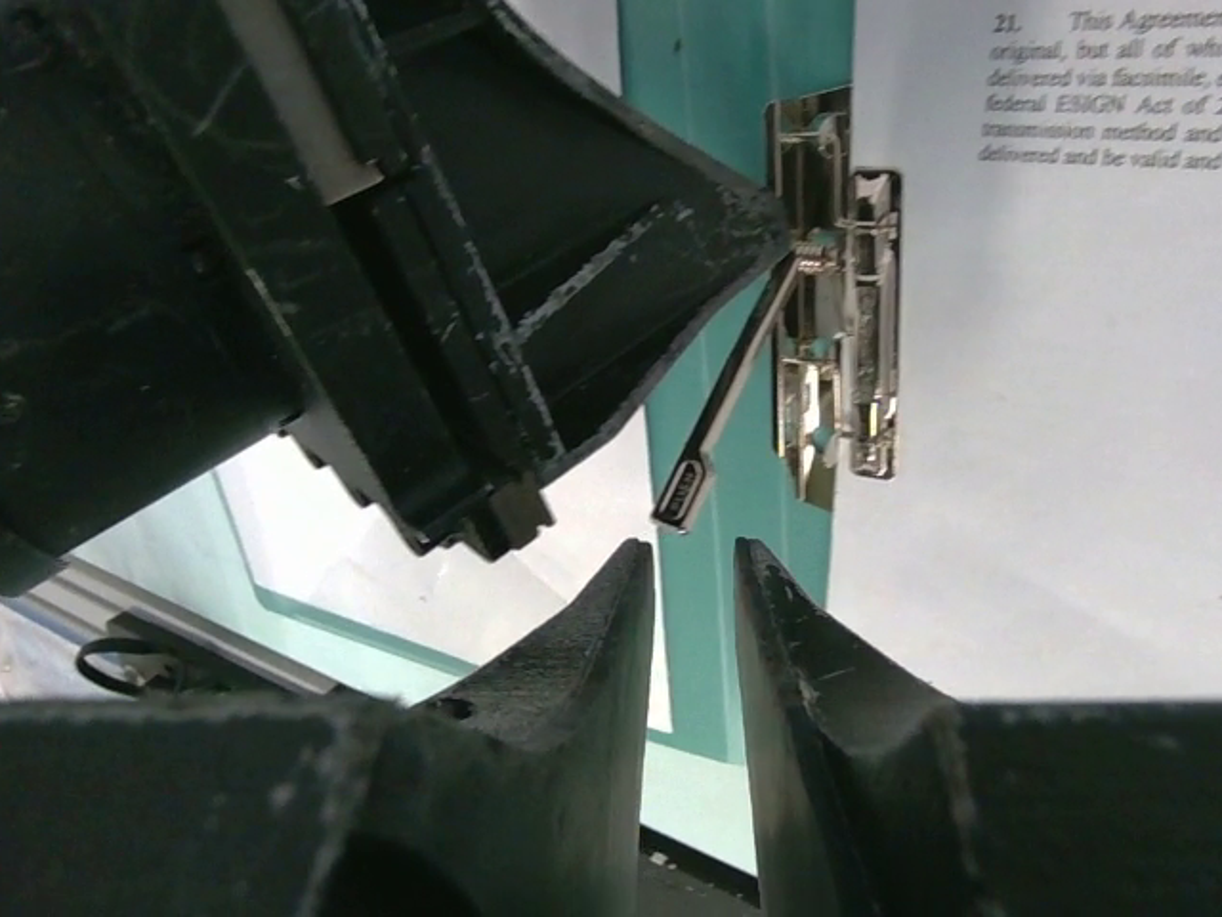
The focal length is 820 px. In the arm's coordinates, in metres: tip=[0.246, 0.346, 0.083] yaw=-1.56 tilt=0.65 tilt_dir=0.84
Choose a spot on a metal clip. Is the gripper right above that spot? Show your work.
Metal clip: pixel (831, 363)
Spot straight below the gripper: (820, 430)
Offset right in the picture ≈ 0.001 m
Offset up in the picture ≈ 0.018 m
Picture right, in the arm's axes = (cos(yaw), sin(yaw)) = (cos(-1.56), sin(-1.56)) = (0.011, -1.000)
Picture up, in the arm's axes = (-sin(yaw), cos(yaw)) = (1.000, 0.011)
Move = offset right · picture right + offset up · picture up = 0.001 · (0.011, -1.000) + 0.018 · (1.000, 0.011) = (0.018, -0.001) m
Goal = tip + move = (0.246, 0.346) + (0.018, -0.001) = (0.264, 0.345) m
Length of the move = √(0.018² + (-0.001)²) = 0.018 m
Lined up (within 0.02 m)? 0.018 < 0.02, so yes
